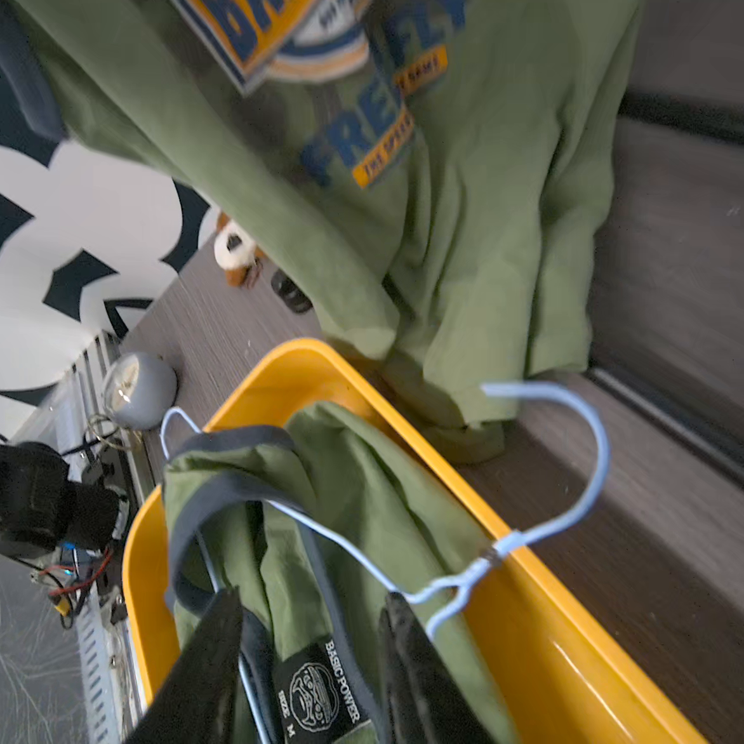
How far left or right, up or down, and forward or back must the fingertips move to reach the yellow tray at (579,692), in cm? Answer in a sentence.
The move that takes the tool tip to the yellow tray at (579,692), in its own frame, is 13.3 centimeters to the right, 15.2 centimeters down and 6.6 centimeters forward.

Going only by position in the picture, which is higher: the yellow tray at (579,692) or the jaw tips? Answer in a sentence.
The jaw tips are higher in the picture.

